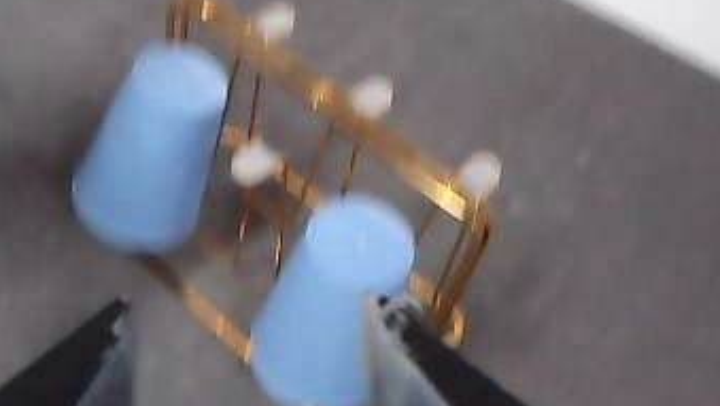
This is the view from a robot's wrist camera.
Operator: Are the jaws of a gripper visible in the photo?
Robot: Yes, they are.
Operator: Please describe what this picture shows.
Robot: Two upside-down light blue cups are on a gold-coloured rack with white-tipped prongs, above a grey surface, with the dark jaws of a gripper in the foreground.
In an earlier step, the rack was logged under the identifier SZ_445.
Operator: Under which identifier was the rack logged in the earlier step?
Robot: SZ_445.
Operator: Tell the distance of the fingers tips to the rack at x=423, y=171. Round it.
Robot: Approx. 0.37 m.
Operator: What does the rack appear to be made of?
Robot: Gold-coloured metal.
